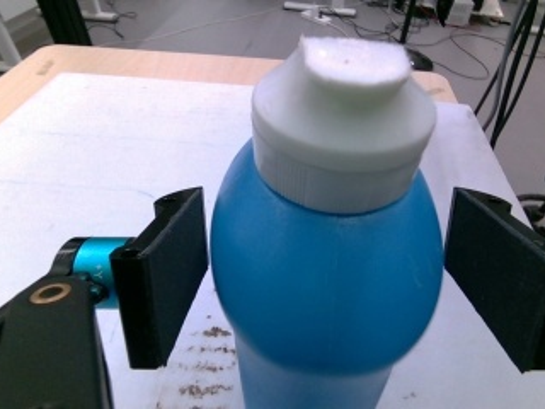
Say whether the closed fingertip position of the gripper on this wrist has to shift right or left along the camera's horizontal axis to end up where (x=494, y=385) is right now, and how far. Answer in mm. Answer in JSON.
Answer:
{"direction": "right", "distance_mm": 114}

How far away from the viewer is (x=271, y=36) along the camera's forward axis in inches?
87.84

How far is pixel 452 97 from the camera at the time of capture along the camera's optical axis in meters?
0.46

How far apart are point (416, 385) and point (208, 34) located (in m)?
2.35

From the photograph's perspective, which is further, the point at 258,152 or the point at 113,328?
the point at 113,328

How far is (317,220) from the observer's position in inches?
2.57

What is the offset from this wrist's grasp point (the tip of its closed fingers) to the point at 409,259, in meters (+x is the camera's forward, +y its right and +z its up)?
(-0.045, 0.009, -0.003)

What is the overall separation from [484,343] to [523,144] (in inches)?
63.41

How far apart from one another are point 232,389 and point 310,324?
0.17m

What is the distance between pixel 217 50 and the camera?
81.46 inches

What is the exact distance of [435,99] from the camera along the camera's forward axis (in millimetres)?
453

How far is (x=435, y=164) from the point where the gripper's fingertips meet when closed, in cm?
27.7

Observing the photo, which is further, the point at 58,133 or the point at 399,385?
the point at 58,133

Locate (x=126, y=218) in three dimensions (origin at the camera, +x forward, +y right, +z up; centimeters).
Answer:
(29.9, -11.4, -1.1)

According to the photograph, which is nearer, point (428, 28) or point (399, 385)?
point (399, 385)

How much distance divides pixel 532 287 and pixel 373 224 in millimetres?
36

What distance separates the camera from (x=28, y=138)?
1.228 ft

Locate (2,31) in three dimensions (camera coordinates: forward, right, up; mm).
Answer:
(1879, -1315, 846)

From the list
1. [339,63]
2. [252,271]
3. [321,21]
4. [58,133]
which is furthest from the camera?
[321,21]

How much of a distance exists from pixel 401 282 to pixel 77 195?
1.029 feet

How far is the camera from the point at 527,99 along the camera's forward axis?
175.3 centimetres

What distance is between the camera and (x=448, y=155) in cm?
35.6

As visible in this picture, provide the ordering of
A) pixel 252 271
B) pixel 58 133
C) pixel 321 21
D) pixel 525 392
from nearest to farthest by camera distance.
pixel 252 271 → pixel 525 392 → pixel 58 133 → pixel 321 21

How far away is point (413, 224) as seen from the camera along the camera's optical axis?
69 mm

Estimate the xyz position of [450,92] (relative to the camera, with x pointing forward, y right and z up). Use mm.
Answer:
(465, 231, 145)

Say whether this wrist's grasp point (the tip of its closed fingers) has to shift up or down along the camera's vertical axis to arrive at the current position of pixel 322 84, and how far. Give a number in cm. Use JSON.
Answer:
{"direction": "up", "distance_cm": 2.4}
